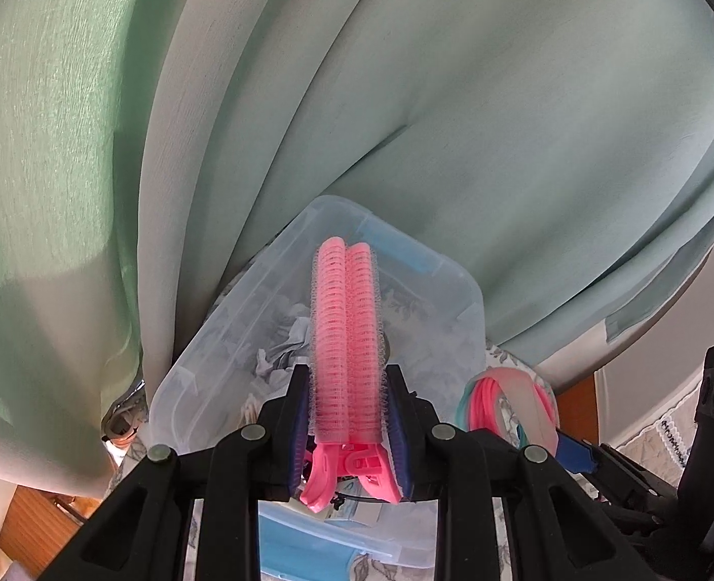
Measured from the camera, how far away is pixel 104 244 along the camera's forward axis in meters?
0.221

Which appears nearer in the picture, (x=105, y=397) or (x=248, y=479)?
(x=248, y=479)

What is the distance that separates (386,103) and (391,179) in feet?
0.309

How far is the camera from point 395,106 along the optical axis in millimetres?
294

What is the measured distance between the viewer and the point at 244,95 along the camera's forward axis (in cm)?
19.9

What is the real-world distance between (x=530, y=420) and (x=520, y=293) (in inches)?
13.66

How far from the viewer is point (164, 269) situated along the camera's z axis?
0.217 meters

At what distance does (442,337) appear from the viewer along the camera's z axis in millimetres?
338

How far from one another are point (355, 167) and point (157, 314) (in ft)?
0.915

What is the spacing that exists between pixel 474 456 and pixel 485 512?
0.061ft

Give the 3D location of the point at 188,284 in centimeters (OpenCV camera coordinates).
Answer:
(-21.0, -0.8, 35.0)

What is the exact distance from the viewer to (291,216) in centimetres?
37.9

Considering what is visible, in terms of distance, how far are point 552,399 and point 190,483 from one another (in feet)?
2.241

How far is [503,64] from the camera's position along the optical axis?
0.216 m

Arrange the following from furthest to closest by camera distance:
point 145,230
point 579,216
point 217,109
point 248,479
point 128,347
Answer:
1. point 128,347
2. point 579,216
3. point 145,230
4. point 217,109
5. point 248,479

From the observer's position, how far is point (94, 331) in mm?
268

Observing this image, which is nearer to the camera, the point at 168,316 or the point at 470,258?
the point at 168,316

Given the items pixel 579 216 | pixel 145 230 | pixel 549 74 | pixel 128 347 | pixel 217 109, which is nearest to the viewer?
pixel 217 109

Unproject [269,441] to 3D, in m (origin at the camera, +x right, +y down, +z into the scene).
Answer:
(-0.023, 0.041, 0.075)

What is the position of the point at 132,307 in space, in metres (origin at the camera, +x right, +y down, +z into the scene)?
(-0.321, 0.023, 0.362)

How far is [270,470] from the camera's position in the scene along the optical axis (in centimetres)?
6.8

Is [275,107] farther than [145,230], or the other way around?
[275,107]

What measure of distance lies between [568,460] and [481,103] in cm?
31.1
